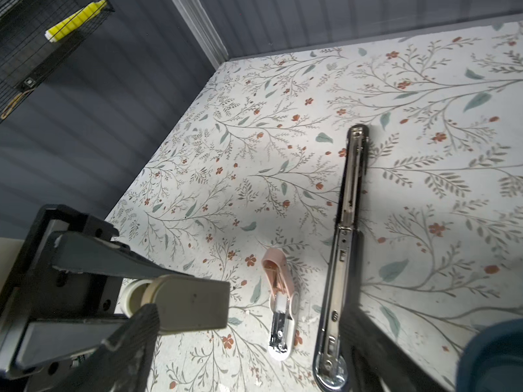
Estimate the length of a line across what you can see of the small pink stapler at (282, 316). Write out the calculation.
True span ≈ 11.1 cm
Endpoints: (278, 249), (286, 359)
Span in pixels = √((286 − 278)² + (359 − 249)²) = 110 px
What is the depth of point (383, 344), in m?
0.07
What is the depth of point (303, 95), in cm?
43.3
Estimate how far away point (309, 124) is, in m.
0.39
